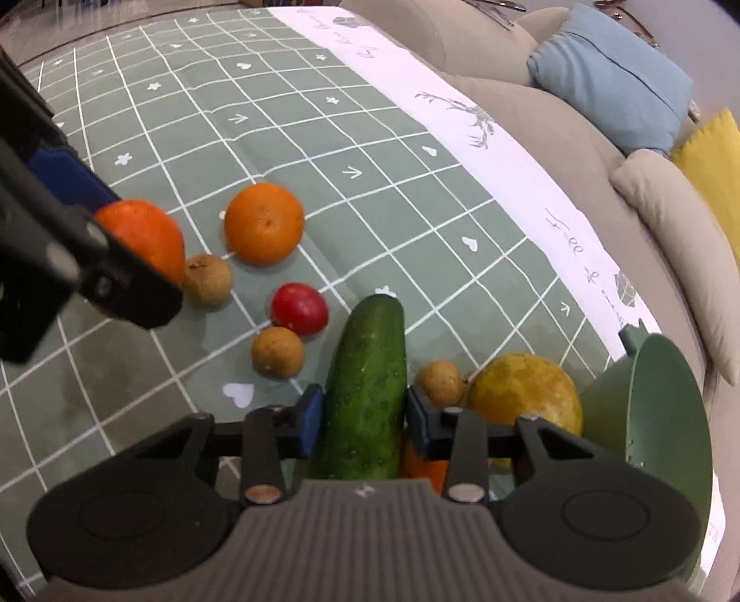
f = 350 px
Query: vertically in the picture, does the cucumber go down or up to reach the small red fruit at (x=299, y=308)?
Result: up
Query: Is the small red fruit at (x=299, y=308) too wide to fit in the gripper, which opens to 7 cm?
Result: No
